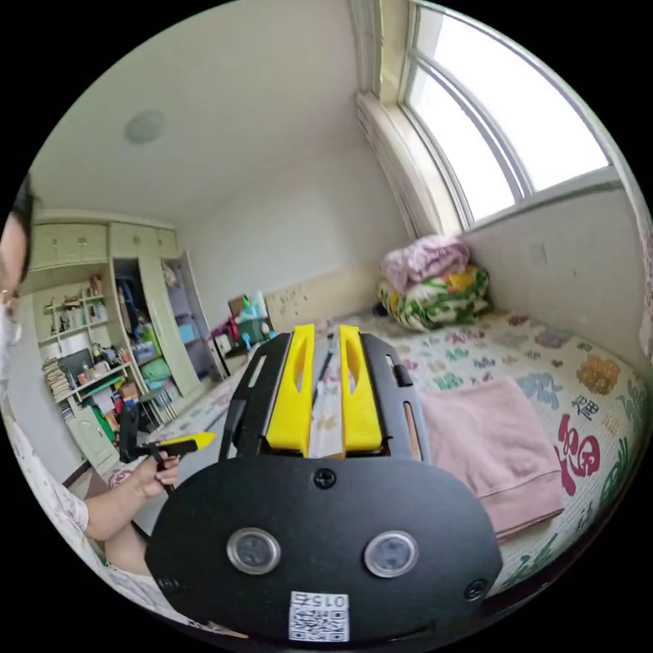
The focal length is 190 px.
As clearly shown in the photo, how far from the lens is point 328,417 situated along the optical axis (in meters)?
0.870

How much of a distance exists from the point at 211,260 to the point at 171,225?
1607 millimetres

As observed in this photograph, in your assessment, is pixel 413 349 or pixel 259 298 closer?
pixel 413 349

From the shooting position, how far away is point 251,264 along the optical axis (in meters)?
3.566

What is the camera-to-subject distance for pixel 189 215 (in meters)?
3.347

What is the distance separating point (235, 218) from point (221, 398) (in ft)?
12.278

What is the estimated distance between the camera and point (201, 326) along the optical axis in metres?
4.041

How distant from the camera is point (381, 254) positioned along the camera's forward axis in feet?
10.306

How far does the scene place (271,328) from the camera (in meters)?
3.644

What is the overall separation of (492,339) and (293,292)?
3186 millimetres

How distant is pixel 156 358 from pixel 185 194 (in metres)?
3.416

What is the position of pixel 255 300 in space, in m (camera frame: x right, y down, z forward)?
(-1.433, -0.702, 3.607)

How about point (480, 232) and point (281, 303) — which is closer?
point (480, 232)

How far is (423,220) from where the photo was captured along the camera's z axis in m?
2.167

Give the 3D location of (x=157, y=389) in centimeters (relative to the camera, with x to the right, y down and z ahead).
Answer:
(-285.1, 87.8, 240.6)

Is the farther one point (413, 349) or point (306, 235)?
point (306, 235)

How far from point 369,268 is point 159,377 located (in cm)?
451.2

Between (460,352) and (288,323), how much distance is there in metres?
3.004

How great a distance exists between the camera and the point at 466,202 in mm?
1627

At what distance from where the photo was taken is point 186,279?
3862 millimetres

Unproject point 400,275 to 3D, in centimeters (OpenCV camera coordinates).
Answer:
(71.2, -60.2, 176.0)
